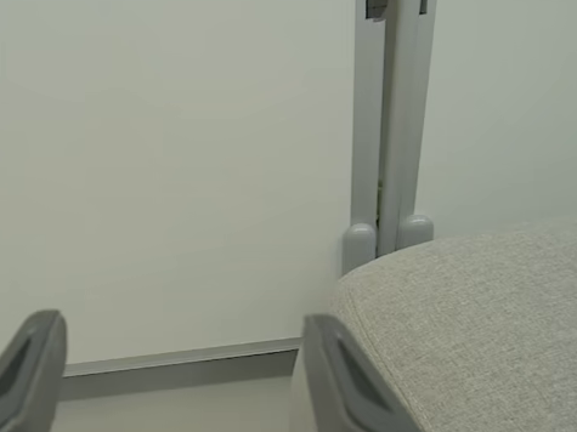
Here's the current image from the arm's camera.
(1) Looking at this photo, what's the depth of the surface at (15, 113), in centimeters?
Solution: 66.8 centimeters.
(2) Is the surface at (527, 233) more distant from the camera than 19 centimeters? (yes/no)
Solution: Yes.
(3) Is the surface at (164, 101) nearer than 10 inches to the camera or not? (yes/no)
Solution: No.
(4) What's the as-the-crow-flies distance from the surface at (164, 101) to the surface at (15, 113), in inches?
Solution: 6.6 inches.
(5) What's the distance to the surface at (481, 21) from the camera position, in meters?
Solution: 0.738 meters.
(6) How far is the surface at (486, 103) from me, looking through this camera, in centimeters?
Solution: 76.8 centimeters.
